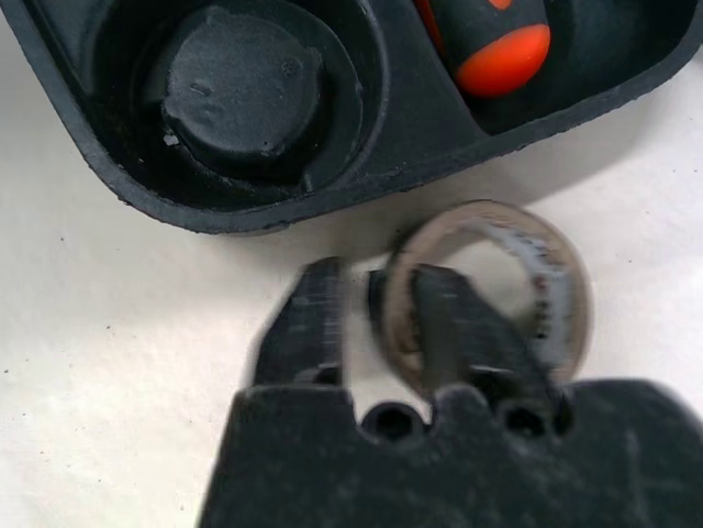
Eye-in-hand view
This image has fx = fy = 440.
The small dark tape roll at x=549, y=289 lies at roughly 11 cm from the camera.
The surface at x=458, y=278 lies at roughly 10 cm from the camera.
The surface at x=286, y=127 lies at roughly 9 cm from the camera.
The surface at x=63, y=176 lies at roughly 10 cm from the camera.
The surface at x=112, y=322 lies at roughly 10 cm from the camera.
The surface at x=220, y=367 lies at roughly 10 cm from the camera.
